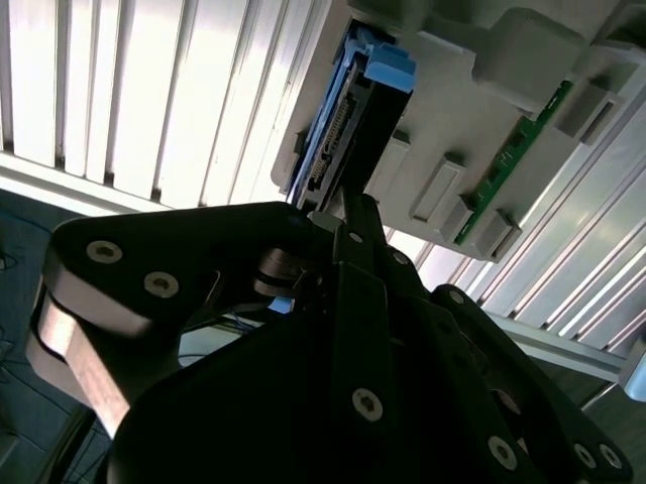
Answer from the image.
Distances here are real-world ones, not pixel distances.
The straight-line distance between pixel x=218, y=209 and pixel x=294, y=318 is 3.9 cm.
Checking pixel x=515, y=26 against pixel x=488, y=399, the farther from the camera turns out to be pixel x=515, y=26.
Pixel x=168, y=293 lies at roughly 7.8 cm from the camera.
The camera is separated from pixel x=218, y=209 by 10.9 cm.
Measured from the camera, pixel x=229, y=193 sits behind pixel x=294, y=318 by 24.7 cm.
